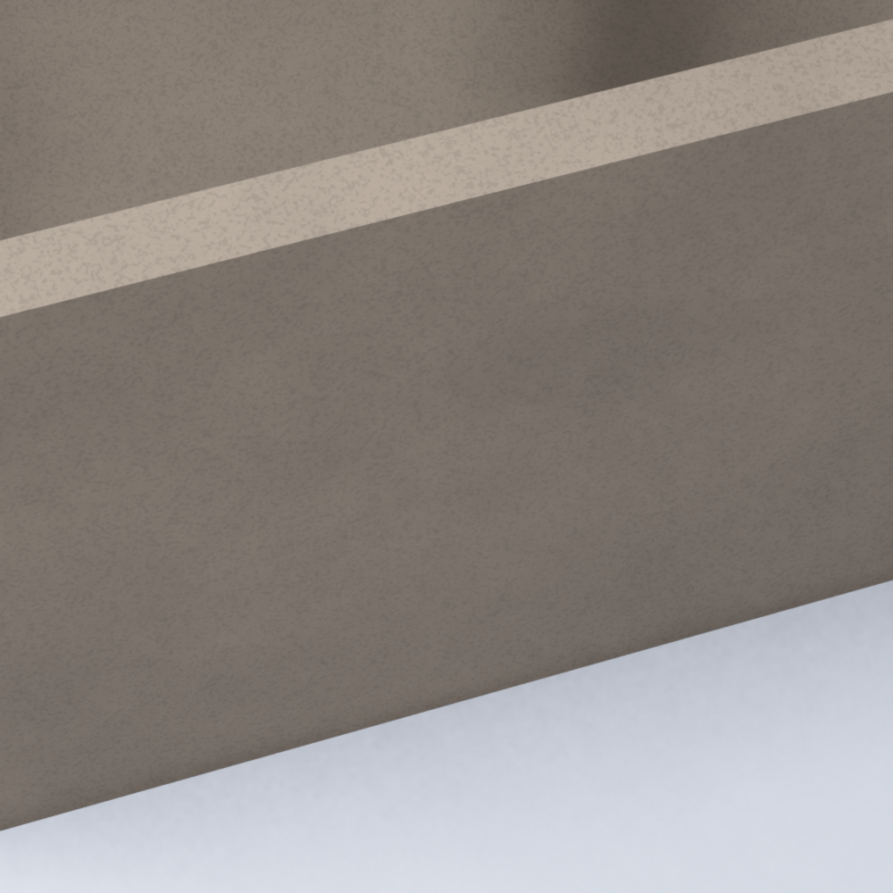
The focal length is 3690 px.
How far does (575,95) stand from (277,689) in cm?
17.2

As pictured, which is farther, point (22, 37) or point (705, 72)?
point (22, 37)

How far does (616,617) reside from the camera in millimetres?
713

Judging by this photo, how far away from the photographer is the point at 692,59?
80.4 cm

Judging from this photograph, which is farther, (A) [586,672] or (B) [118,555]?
(A) [586,672]

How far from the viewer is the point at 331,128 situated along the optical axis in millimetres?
790

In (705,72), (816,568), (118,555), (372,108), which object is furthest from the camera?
(372,108)

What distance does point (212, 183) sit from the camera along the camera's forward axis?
0.781 meters

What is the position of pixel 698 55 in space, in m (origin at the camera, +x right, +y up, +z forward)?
(0.055, 0.085, 0.804)

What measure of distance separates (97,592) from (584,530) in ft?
0.312

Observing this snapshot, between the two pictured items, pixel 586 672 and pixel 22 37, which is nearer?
pixel 586 672

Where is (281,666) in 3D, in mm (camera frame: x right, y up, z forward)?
(-31, -41, 684)

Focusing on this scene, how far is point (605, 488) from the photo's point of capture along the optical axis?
66.8cm

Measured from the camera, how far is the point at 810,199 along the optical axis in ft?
1.998

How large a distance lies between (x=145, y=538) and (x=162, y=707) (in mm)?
62

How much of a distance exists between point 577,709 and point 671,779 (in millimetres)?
23

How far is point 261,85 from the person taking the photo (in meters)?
0.795

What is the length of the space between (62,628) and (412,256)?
0.107 m

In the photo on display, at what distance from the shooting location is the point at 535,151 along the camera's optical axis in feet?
1.907

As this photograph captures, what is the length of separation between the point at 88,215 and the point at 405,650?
13.6 cm

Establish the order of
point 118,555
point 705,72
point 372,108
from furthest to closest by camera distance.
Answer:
1. point 372,108
2. point 118,555
3. point 705,72

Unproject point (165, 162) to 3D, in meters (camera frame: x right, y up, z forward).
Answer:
(-0.060, 0.060, 0.784)

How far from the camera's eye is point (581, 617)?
0.708 metres
